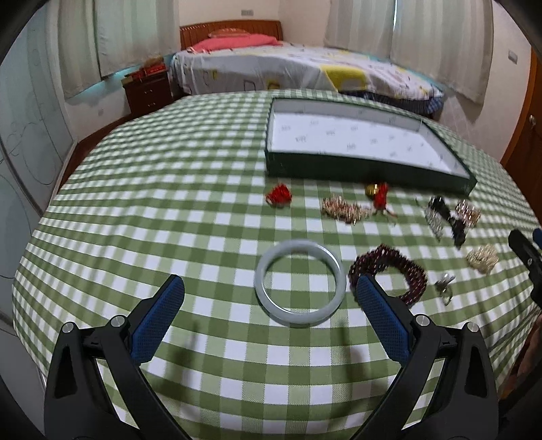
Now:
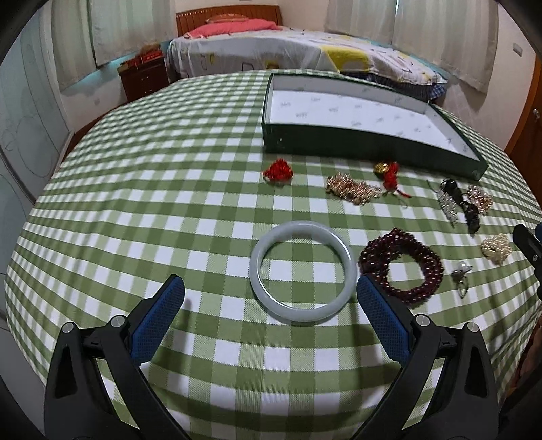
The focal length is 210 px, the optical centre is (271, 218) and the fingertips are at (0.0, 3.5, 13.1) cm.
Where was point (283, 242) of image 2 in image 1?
[283, 257]
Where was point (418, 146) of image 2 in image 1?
[407, 168]
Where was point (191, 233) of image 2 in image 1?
[203, 249]
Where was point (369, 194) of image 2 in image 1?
[359, 214]
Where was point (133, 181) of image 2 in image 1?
[147, 199]
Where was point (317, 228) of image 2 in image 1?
[313, 245]
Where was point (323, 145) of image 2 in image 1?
[319, 170]
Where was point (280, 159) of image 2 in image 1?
[281, 184]
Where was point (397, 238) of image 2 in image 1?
[383, 253]
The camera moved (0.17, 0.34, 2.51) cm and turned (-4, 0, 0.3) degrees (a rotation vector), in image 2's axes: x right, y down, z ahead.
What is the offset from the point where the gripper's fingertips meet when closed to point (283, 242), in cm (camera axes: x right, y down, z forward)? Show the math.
In image 1: (283, 257)
Lens distortion: small
Corrected for the turn = (283, 257) rotated by (4, 0, -0.3) degrees = (283, 242)
Parallax in x = 283 - 283 = 0 px, too small to triangulate
Depth ≈ 14.8 cm
Right of the camera = (x - centre x) · depth / focal length = (283 - 271) · 14.8 / 210 = 0.8 cm
Down from the camera = (y - centre y) · depth / focal length = (242 - 218) · 14.8 / 210 = 1.7 cm
Offset = (right, down, depth) - fingertips = (0.8, 1.7, 14.8) - (0.0, 3.5, 13.1) = (0.8, -1.8, 1.7) cm
Between the fingers? no
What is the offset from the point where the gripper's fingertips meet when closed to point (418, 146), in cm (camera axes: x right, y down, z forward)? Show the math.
In image 1: (407, 168)
Lens distortion: too large to triangulate
Depth ≈ 17.6 cm
Right of the camera ≈ 15.9 cm
Down from the camera ≈ -7.9 cm
Offset = (right, down, depth) - fingertips = (15.9, -7.9, 17.6) - (0.0, 3.5, 13.1) = (15.9, -11.4, 4.5) cm
Between the fingers? no
